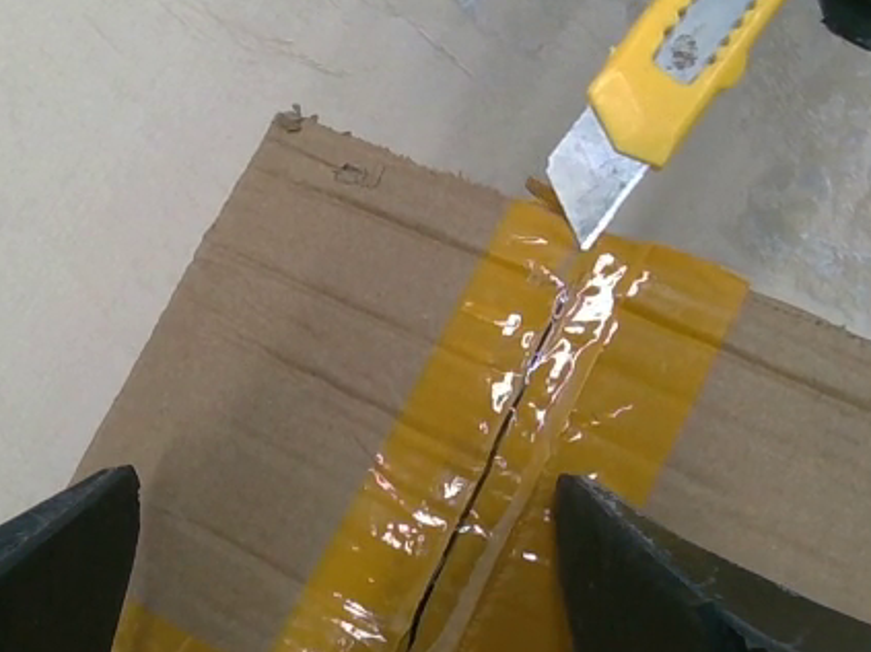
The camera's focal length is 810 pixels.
[request] The yellow utility knife located at (684,52) stays where it is. Does the box located at (381,360) need to be moved left or right to reach it?
[reply] right
[request] In the photo, compared with the box located at (381,360), is the yellow utility knife located at (684,52) down or up?
[reply] up
[request] Would the fingertips move past the yellow utility knife located at (684,52) with the gripper advancing 30 millimetres?
[reply] no
